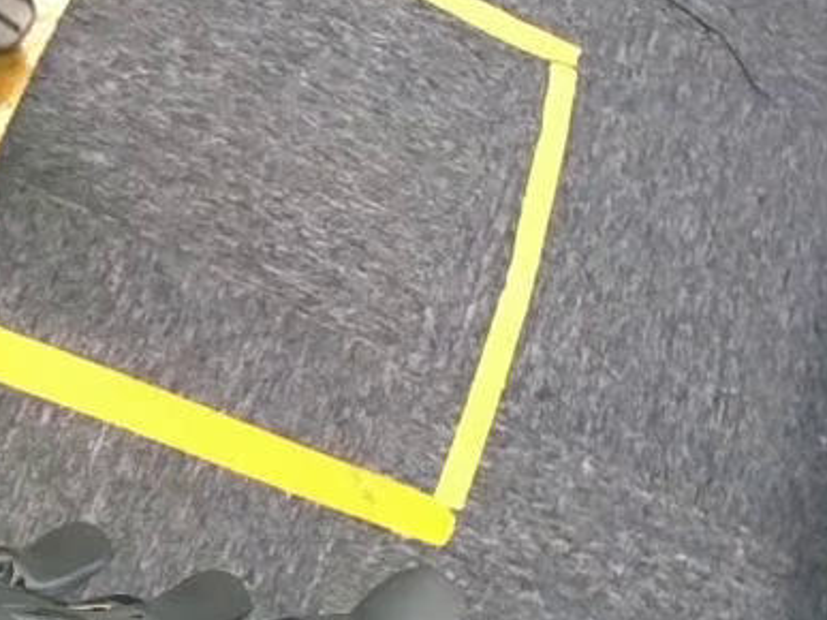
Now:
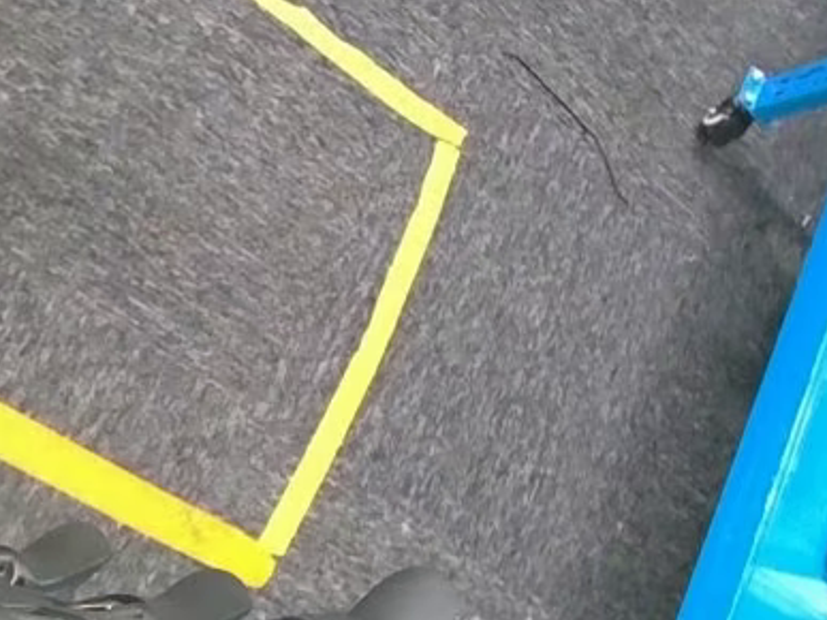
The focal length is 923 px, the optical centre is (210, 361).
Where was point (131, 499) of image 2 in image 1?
[297, 468]
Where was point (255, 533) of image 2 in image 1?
[429, 489]
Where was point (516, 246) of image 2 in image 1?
[654, 159]
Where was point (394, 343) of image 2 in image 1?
[542, 275]
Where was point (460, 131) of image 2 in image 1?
[573, 50]
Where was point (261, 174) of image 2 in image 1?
[376, 123]
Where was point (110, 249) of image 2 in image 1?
[236, 219]
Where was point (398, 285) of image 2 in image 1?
[536, 216]
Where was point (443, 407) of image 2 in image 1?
[605, 335]
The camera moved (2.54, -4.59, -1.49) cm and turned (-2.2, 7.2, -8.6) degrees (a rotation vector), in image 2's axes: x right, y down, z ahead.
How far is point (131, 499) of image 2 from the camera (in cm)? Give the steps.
In image 1: (297, 468)
Lens distortion: small
With the camera's turn undone = (297, 468) rotated by (2.2, -7.2, 8.6) degrees = (167, 435)
Parallax in y = 435 - 499 = -64 px
Pixels from centre = 435 - 361 = 74 px
Depth = (focal length * move down - pixels from centre * move ahead) / parallax = (923 * (-4.59) - 74 * (-1.49)) / (-64) = (-4236.57 - (-110.26)) / (-64) = -4126.31 / (-64) = 64.5 cm
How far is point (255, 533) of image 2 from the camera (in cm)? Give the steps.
In image 1: (429, 489)
Lens distortion: small
With the camera's turn undone = (429, 489) rotated by (2.2, -7.2, 8.6) degrees = (291, 473)
Parallax in y = 473 - 533 = -60 px
Pixels from centre = 473 - 361 = 112 px
Depth = (focal length * move down - pixels from centre * move ahead) / parallax = (923 * (-4.59) - 112 * (-1.49)) / (-60) = (-4236.57 - (-166.88)) / (-60) = -4069.69 / (-60) = 67.8 cm
